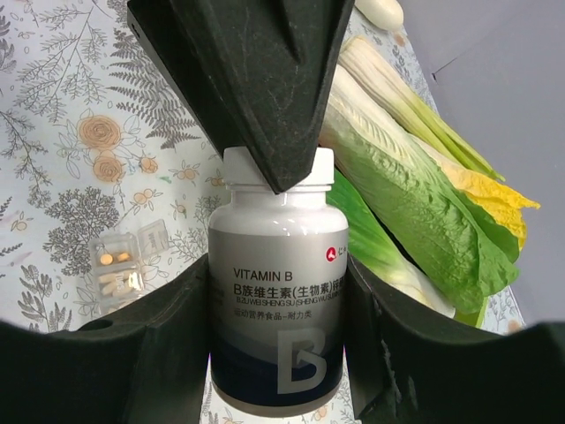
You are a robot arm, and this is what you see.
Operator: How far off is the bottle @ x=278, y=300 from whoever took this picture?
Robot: Around 105 mm
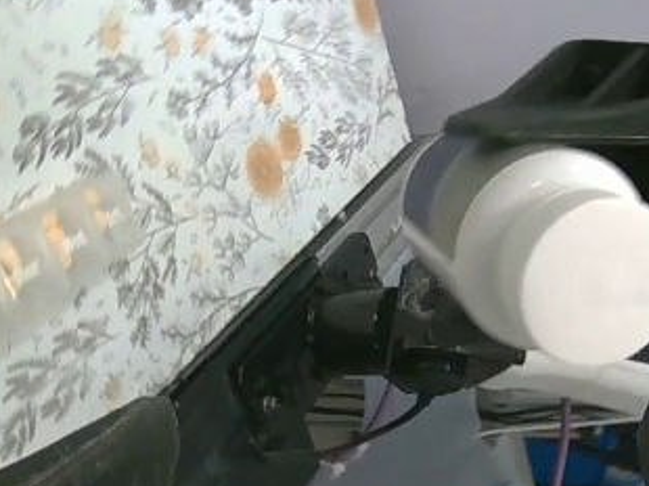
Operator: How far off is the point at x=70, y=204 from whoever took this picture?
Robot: Around 394 mm
